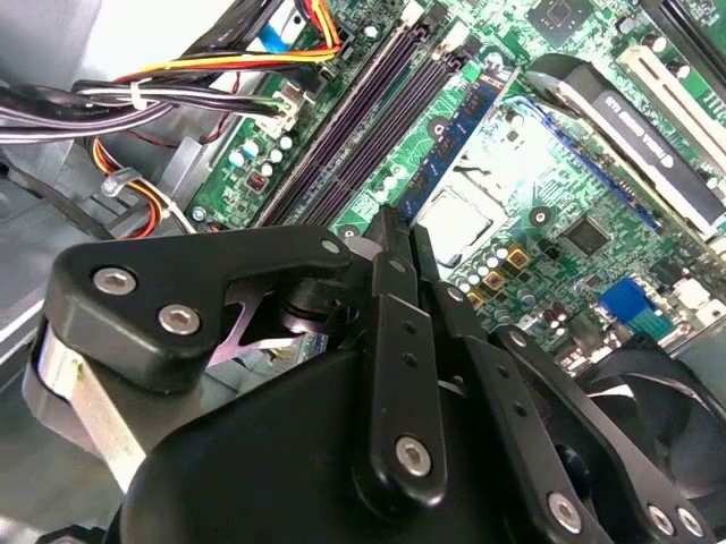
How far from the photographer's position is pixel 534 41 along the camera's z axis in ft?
0.675

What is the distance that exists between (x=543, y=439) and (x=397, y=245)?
0.076m

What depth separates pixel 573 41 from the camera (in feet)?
0.673

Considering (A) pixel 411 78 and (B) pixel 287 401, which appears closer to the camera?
(B) pixel 287 401

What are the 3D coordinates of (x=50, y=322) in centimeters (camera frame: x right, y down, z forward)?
(-5.1, 0.9, 7.3)

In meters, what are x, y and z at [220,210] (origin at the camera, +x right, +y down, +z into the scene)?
(-0.079, -0.033, 0.252)

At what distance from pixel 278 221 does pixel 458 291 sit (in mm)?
139

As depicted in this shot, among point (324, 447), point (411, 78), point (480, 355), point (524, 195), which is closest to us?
point (324, 447)

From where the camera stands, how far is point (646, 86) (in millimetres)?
203

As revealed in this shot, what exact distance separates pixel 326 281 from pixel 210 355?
42mm

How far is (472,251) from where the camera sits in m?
0.252

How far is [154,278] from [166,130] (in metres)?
0.197

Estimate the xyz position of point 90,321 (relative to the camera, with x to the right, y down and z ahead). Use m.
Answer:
(-0.042, 0.008, 0.069)

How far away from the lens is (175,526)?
0.165ft

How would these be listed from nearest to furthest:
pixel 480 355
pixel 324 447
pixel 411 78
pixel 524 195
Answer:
pixel 324 447 → pixel 480 355 → pixel 411 78 → pixel 524 195

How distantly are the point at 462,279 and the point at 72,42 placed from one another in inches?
9.64

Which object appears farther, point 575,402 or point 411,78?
point 411,78

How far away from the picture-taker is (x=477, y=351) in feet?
0.329

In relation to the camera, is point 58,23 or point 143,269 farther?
point 58,23

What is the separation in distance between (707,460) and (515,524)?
0.499 feet

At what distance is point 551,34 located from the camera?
20.4 centimetres

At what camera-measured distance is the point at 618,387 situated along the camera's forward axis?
21.9 cm

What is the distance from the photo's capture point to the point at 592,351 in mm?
259
